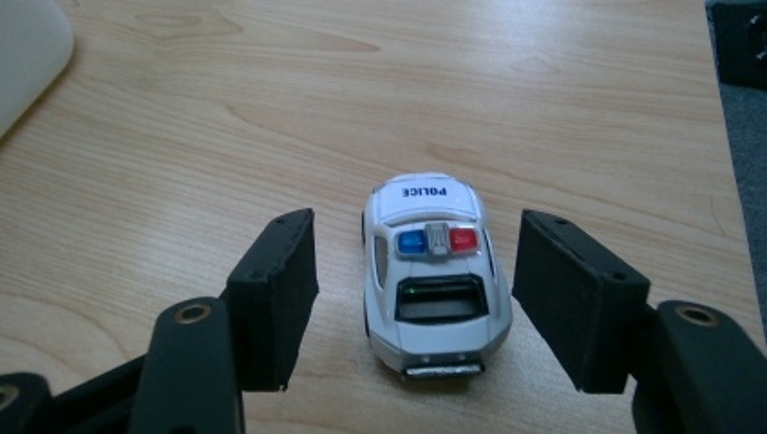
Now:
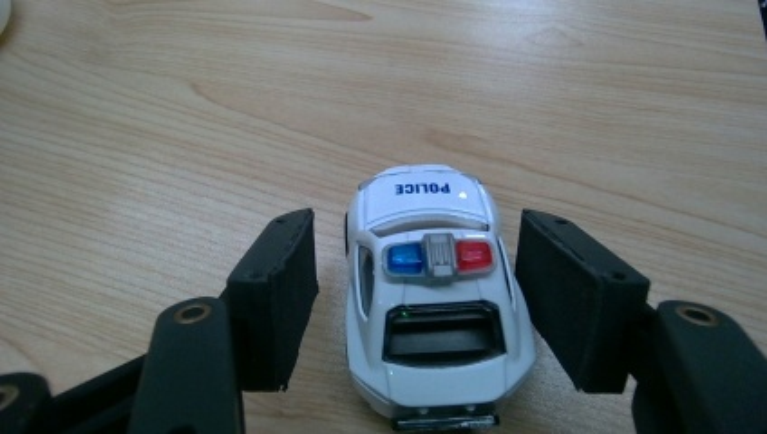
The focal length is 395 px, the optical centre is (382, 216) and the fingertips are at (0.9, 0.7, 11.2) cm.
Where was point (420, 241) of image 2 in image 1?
[422, 229]
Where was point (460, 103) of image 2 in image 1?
[456, 122]
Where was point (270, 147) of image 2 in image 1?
[296, 159]
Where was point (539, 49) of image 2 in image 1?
[523, 75]
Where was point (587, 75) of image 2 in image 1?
[562, 97]
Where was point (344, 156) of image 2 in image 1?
[359, 166]
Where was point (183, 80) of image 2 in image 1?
[220, 103]
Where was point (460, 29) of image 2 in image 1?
[455, 58]
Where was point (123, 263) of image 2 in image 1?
[178, 255]
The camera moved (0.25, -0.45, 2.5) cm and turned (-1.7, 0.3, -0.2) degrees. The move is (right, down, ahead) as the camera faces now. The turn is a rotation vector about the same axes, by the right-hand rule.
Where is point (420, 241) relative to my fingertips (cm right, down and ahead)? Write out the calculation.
Match in image 1: (422, 229)
Lens distortion: small
Corrected for the turn = (422, 229) rotated by (1.7, -0.3, 0.2) degrees = (420, 217)
Shift in y = 217 − 241 = -24 px
Pixels from centre = 217 − 216 = 1 px
Depth = (focal length × move down − pixels from centre × move ahead) / shift = (395 × (-0.45) − 1 × 2.5) / (-24) = (-177.75 − 2.5) / (-24) = -180.25 / (-24) = 7.5 cm
Right of the camera = (x − centre x) × depth / focal length = (420 − 382) × 7.5 / 395 = 0.7 cm
Down from the camera = (y − centre y) × depth / focal length = (241 − 216) × 7.5 / 395 = 0.5 cm
Offset = (right, down, depth) − fingertips = (0.7, 0.5, 7.5) − (0.9, 0.7, 11.2) = (-0.2, -0.2, -3.7) cm
If I closed now, would that point be between the fingertips? maybe
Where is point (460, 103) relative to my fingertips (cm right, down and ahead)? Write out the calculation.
Match in image 1: (456, 122)
Lens distortion: small
Corrected for the turn = (456, 122) rotated by (1.7, -0.3, 0.2) degrees = (455, 110)
Shift in y = 110 − 103 = 7 px, too small to triangulate
Depth ≈ 14.0 cm
Right of the camera = (x − centre x) × depth / focal length = (460 − 382) × 14.0 / 395 = 2.8 cm
Down from the camera = (y − centre y) × depth / focal length = (103 − 216) × 14.0 / 395 = -4.0 cm
Offset = (right, down, depth) − fingertips = (2.8, -4.0, 14.0) − (0.9, 0.7, 11.2) = (1.9, -4.7, 2.8) cm
If I closed now, would that point be between the fingertips? no
